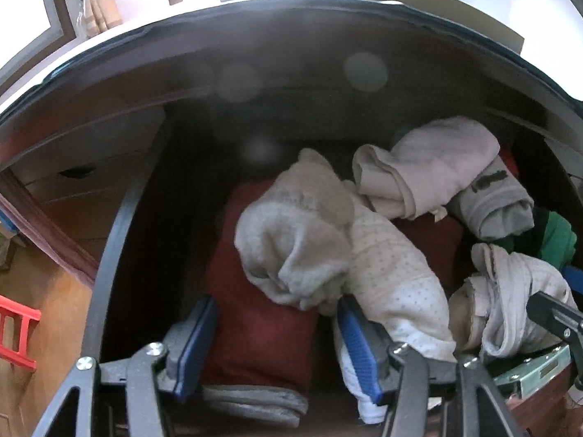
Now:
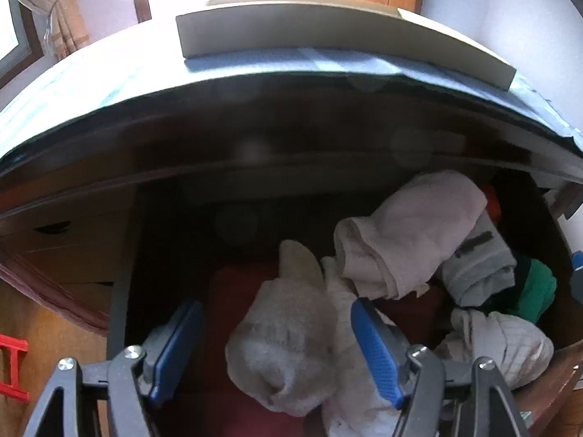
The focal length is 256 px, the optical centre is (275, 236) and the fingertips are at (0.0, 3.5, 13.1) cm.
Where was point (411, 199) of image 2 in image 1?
[427, 135]
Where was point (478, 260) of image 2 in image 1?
[495, 192]
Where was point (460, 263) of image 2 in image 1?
[477, 196]
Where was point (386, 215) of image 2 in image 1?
[403, 145]
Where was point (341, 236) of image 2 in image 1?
[359, 161]
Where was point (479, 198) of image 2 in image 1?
[492, 141]
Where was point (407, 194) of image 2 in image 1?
[424, 132]
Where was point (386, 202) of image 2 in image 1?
[403, 137]
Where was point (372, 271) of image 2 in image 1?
[389, 185]
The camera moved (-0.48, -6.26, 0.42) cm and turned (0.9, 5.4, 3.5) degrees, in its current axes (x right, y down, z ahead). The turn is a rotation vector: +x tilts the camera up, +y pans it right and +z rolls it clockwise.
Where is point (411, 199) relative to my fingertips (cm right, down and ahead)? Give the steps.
Match in image 1: (427, 135)
Lens distortion: too large to triangulate
Depth by eye: about 19.2 cm
Right of the camera: about 11.4 cm
Down from the camera: about -3.2 cm
Offset = (right, down, depth) - fingertips = (11.4, -3.2, 19.2) - (0.0, 3.5, 13.1) = (11.4, -6.7, 6.1) cm
Is that point where the fingertips would close? no
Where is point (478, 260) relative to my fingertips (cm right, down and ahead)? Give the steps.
Match in image 1: (495, 192)
Lens distortion: too large to triangulate
Depth by eye: about 15.8 cm
Right of the camera: about 16.4 cm
Down from the camera: about 1.9 cm
Offset = (right, down, depth) - fingertips = (16.4, 1.9, 15.8) - (0.0, 3.5, 13.1) = (16.4, -1.6, 2.7) cm
Is that point where the fingertips would close? no
